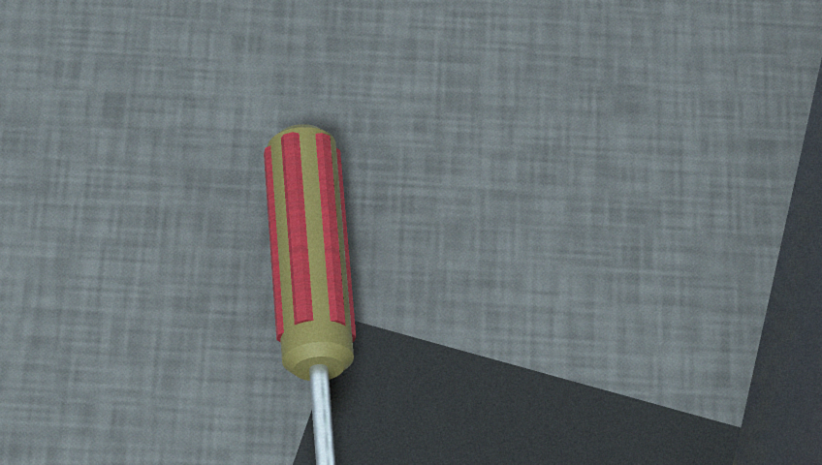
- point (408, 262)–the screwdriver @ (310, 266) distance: 4 cm
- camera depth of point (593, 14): 97 cm
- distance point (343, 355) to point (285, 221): 5 cm
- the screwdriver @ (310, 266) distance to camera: 89 cm
